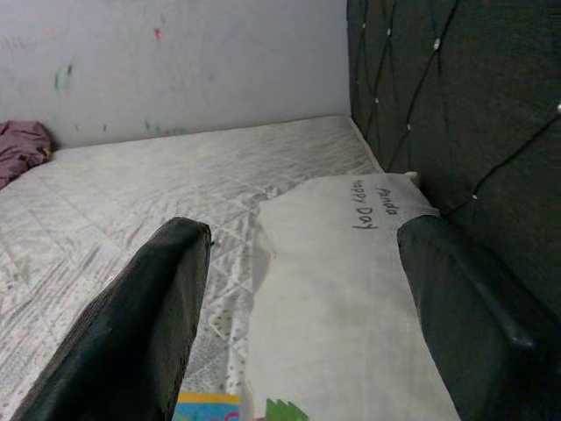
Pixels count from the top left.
Distance between the spot at (524,224) and the spot at (378,47) please
[centimeters] No need to be exact. Just the number.
Answer:
65
which one is more distant the spot at (247,398) or the spot at (414,151)
Answer:
spot at (414,151)
does the spot at (306,171) sit closer to the lens than the spot at (524,224) does
(Y/N)
Answer:
N.
Tell me the distance between the spot at (455,95) and the spot at (247,398). [centimeters] No need to be exact. Just the number.
Answer:
48
What distance is the spot at (455,95) from the camera at? [centimeters] No need to be exact. Just the number.
Answer:
52
